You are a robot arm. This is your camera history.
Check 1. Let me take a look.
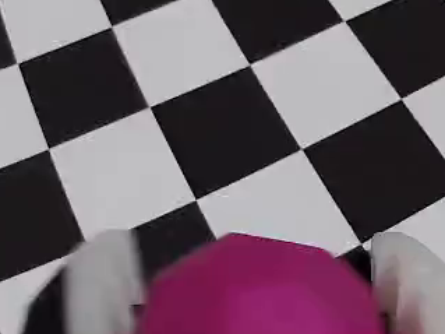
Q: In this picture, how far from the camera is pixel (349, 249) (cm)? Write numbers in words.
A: twelve centimetres
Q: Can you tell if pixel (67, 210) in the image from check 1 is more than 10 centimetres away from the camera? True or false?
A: true
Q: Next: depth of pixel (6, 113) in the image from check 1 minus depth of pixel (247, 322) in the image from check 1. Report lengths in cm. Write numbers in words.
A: five centimetres
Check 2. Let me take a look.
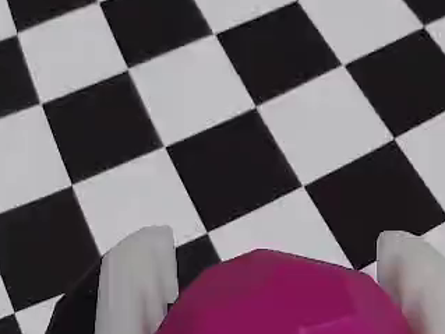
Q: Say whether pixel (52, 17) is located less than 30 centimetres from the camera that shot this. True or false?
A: true
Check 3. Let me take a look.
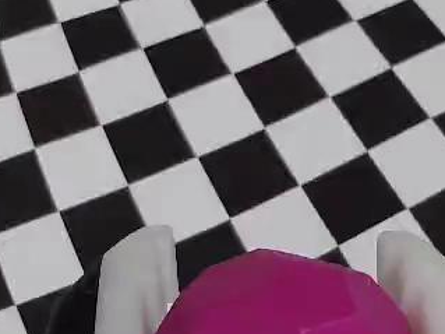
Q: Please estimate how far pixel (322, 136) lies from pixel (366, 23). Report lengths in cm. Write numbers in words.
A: four centimetres
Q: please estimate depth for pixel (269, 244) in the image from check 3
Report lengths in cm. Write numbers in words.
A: nineteen centimetres
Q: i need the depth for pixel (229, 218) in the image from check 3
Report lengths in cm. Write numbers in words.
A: nineteen centimetres
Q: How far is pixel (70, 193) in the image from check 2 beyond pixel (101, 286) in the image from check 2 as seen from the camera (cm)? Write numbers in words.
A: five centimetres
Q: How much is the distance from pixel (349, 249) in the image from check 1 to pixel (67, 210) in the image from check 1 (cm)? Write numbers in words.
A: five centimetres
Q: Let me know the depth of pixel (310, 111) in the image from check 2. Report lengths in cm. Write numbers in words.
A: fifteen centimetres
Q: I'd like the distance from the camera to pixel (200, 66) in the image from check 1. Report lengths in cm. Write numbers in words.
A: fourteen centimetres
